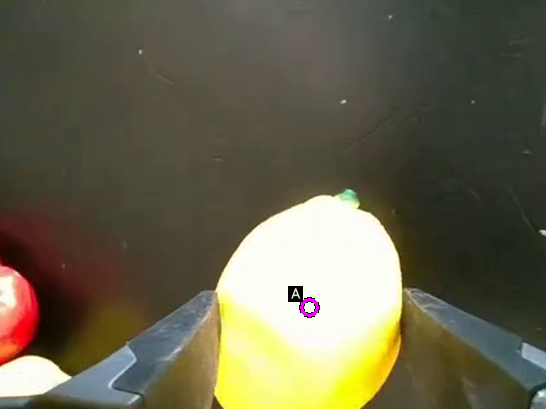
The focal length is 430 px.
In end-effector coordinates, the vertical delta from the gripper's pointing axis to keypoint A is 6mm up.
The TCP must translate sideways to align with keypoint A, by 3mm left.
